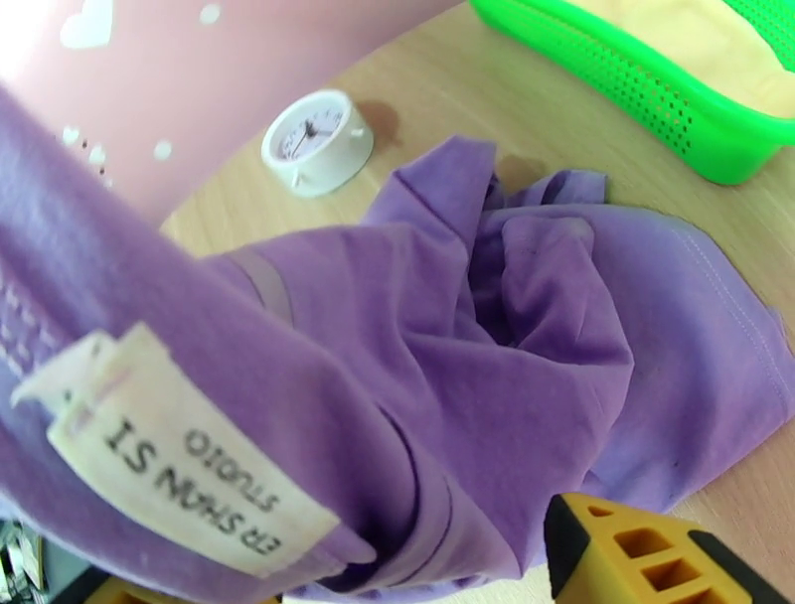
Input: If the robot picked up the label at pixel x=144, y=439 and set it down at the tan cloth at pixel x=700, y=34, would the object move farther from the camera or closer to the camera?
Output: farther
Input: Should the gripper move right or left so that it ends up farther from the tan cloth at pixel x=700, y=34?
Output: left
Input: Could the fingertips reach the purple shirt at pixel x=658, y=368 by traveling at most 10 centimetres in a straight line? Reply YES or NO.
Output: NO
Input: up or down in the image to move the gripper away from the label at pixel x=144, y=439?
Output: down
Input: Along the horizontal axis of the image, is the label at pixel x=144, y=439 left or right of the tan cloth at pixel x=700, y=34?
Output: left
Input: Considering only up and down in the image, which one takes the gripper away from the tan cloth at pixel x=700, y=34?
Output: down
